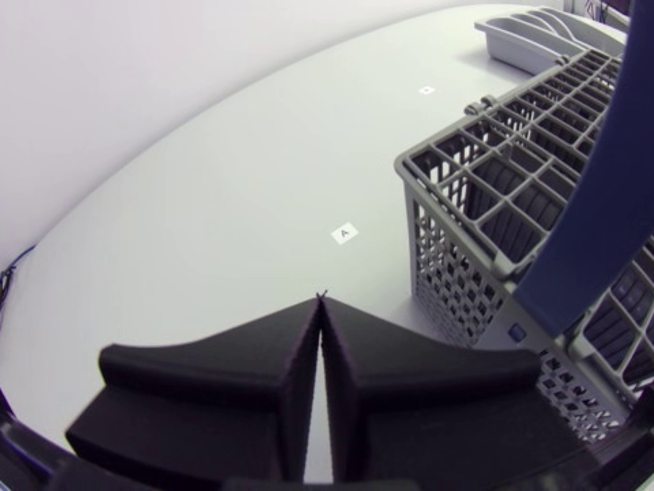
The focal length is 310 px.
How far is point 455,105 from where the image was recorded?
0.310m

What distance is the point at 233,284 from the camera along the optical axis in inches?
9.59

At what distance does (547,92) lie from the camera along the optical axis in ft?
0.369

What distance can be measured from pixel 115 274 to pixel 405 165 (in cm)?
32.6

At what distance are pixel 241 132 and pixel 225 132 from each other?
3.1 cm

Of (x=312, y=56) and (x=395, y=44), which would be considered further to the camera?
(x=312, y=56)

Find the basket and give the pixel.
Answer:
[579, 259]

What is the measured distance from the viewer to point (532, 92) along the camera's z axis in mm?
110

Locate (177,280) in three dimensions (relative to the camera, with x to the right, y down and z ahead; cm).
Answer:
(-13.7, 3.4, 26.0)

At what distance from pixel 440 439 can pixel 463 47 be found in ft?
1.809

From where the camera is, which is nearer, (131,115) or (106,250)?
(106,250)

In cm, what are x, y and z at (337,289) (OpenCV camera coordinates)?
(0.7, 3.2, 22.0)

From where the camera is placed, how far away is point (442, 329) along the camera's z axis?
17.0cm

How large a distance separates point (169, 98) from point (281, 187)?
30.6cm

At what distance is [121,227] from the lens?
33.2 cm

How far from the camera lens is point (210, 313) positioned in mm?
233

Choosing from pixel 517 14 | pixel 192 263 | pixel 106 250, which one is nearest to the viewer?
pixel 192 263

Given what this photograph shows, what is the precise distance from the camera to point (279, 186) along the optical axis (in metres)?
0.297
